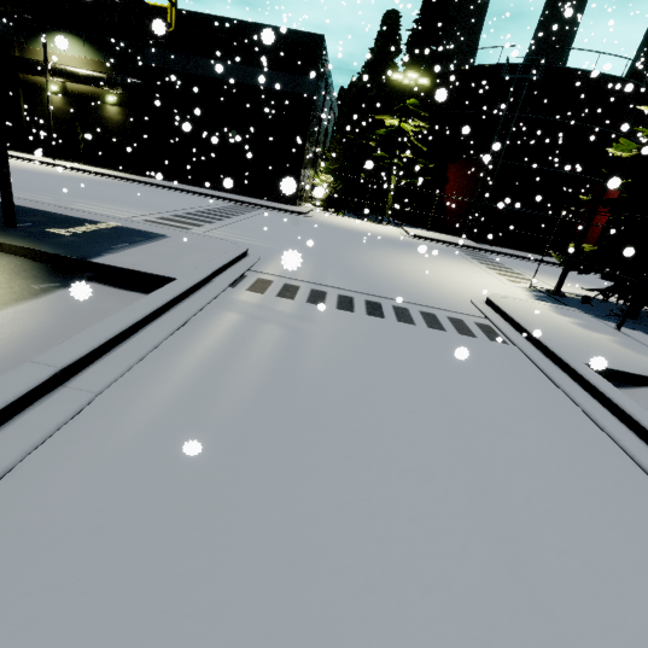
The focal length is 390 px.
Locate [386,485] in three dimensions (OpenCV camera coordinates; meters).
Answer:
(0.60, 1.57, 3.68)

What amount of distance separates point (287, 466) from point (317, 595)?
126 cm

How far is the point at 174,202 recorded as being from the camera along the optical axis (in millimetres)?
21373

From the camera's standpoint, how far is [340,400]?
16.5 ft

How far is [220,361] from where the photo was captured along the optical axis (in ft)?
17.5

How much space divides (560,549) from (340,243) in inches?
644

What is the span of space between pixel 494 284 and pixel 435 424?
12.6m

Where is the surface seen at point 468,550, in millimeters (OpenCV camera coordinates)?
(1192, 1889, 3160)

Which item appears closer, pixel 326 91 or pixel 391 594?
pixel 391 594

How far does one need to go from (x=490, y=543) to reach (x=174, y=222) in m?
15.3

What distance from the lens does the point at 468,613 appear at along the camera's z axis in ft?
8.70

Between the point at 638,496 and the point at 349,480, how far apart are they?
133 inches

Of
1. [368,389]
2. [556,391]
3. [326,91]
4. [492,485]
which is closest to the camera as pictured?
[492,485]

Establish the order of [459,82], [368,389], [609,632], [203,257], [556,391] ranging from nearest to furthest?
[609,632] < [368,389] < [556,391] < [203,257] < [459,82]

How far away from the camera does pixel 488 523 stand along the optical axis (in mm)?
3519

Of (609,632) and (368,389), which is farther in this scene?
(368,389)

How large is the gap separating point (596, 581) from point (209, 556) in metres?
3.13

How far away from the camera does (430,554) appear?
120 inches

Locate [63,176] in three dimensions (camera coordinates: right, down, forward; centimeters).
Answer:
(-1560, -872, 2276)

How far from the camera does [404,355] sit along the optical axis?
22.8 ft

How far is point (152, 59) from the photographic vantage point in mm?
27979

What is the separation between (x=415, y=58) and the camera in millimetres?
30427

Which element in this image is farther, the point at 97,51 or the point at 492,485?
the point at 97,51
